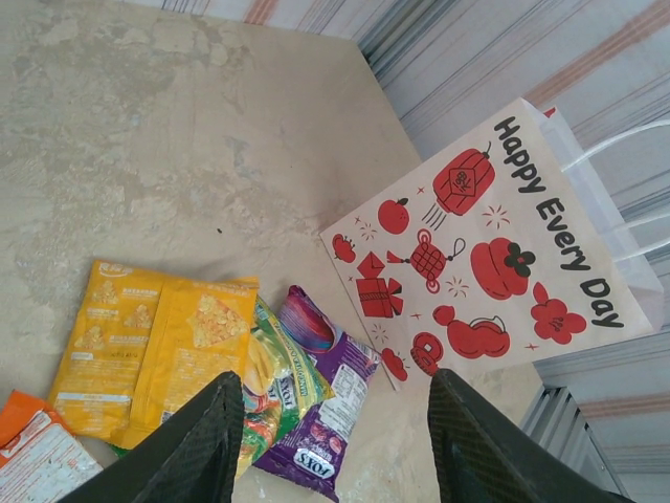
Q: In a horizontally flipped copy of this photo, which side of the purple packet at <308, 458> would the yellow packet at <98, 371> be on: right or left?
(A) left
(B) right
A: B
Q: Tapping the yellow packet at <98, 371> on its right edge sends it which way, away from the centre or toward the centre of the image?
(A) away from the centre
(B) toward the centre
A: A
